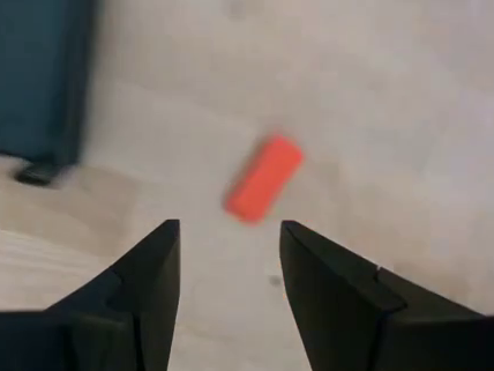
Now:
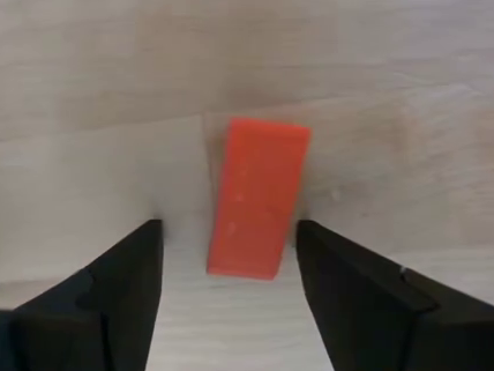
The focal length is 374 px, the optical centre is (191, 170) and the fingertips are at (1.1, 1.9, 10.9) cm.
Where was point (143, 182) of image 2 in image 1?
[209, 148]
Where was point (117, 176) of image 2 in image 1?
[198, 141]
